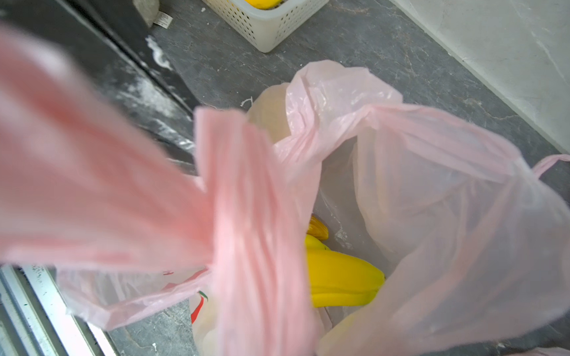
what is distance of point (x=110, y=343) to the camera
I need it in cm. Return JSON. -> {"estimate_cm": 27.3}
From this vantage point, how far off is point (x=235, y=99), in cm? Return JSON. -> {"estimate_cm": 36.8}
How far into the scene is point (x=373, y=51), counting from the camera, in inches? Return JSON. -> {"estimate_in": 16.5}
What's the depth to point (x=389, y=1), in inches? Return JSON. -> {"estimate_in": 18.0}
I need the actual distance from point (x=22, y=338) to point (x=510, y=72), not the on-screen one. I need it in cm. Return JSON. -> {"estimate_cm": 82.8}
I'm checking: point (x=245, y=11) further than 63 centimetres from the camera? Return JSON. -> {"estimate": false}
